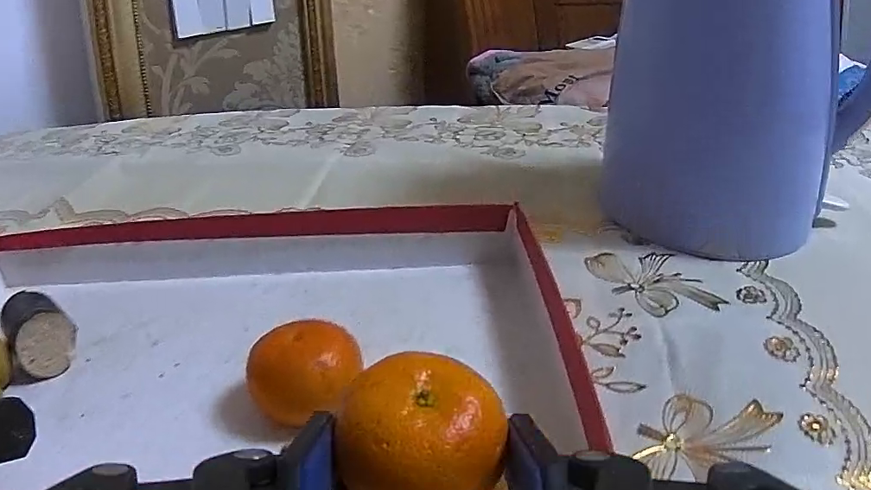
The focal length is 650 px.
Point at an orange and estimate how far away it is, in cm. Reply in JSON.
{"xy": [421, 422], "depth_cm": 12.7}
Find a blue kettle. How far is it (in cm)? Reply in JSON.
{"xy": [728, 121], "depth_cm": 32.4}
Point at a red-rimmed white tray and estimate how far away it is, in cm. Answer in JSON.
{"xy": [171, 304], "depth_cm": 32.5}
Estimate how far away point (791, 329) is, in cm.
28.1
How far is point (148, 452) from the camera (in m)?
0.232
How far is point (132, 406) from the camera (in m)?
0.255
